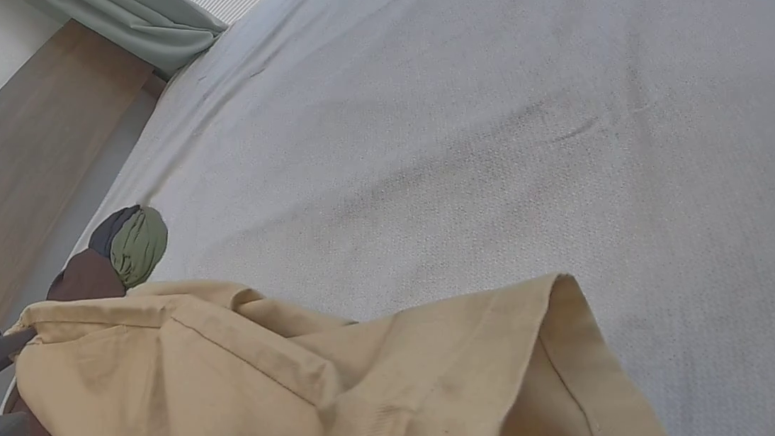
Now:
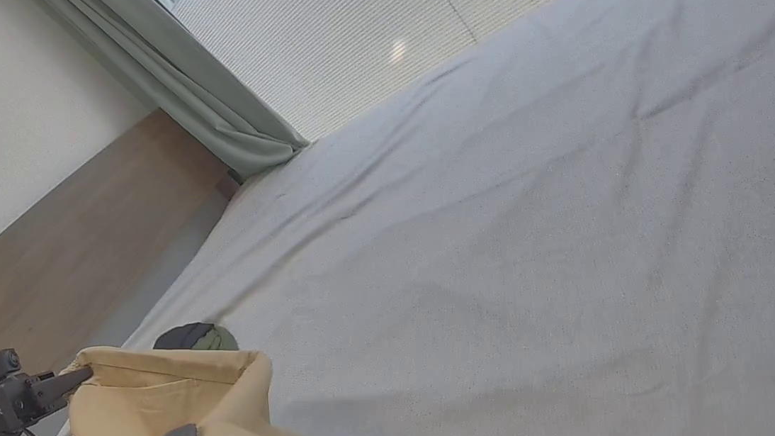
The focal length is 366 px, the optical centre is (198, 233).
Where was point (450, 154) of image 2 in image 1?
out of view
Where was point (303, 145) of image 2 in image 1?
[223, 29]
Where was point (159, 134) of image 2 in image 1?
[75, 45]
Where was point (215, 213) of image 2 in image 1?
[145, 113]
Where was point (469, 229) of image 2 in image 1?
[366, 43]
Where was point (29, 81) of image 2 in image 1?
out of view
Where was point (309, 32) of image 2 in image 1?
out of view
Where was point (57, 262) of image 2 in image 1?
out of view
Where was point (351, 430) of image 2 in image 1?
[258, 255]
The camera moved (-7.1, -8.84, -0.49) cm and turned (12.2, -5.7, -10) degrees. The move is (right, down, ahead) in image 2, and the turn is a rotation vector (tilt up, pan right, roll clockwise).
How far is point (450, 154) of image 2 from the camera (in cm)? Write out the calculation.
Match in image 1: out of view, so can't triangulate
Depth ≈ 51.2 cm
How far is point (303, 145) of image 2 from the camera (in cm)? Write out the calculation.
Match in image 1: (223, 29)
Lens distortion: too large to triangulate
Depth ≈ 130.4 cm
